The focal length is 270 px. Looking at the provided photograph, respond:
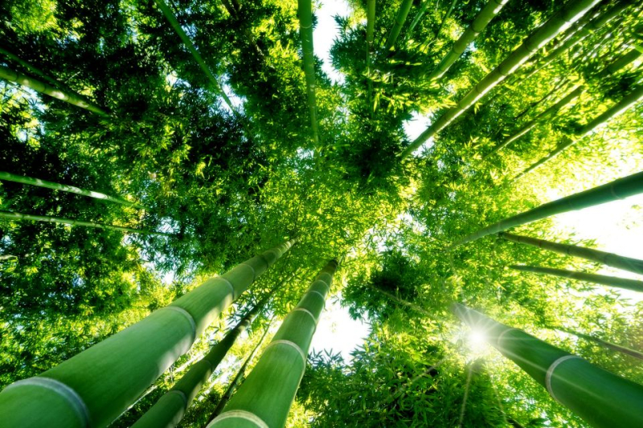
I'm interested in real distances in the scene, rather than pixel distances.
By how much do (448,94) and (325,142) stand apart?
1840 millimetres

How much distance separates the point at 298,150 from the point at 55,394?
4.19 meters

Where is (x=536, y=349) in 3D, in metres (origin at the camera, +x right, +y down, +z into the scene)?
(1.30, 0.82, 1.61)

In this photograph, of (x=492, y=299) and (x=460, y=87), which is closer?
(x=492, y=299)

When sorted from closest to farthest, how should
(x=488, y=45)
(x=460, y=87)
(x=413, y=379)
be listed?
(x=413, y=379)
(x=488, y=45)
(x=460, y=87)

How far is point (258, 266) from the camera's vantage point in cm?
249

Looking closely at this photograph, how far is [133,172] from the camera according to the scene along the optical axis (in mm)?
4141

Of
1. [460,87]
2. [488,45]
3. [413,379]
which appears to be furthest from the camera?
[460,87]

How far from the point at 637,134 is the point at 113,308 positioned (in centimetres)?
873

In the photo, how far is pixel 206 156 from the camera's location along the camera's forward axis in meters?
4.26

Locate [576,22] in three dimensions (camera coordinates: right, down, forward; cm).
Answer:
(238, -179, 249)

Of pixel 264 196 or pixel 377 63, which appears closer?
pixel 377 63

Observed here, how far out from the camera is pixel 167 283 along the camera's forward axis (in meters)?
6.44

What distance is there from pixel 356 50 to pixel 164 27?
2730 millimetres

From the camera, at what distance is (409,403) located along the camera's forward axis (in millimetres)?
2797

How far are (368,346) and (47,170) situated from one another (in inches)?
207

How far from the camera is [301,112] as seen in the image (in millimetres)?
4168

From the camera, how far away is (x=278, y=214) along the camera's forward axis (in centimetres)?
399

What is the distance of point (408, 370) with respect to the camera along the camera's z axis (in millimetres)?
2840

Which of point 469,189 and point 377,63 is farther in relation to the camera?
point 469,189

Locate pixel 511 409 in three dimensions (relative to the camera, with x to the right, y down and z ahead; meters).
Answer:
(1.99, 2.05, 2.78)

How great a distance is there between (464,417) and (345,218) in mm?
2658

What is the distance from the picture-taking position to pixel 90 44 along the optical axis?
11.8 feet
